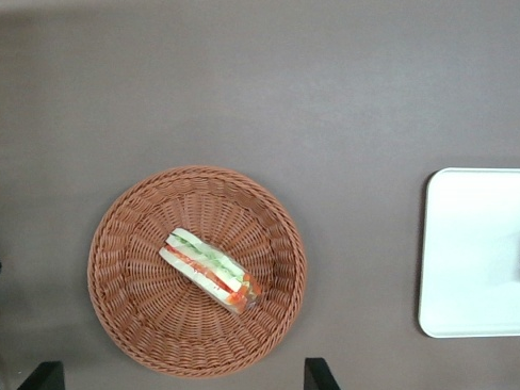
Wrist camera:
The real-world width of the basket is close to 29 cm.
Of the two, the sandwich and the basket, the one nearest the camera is the sandwich.
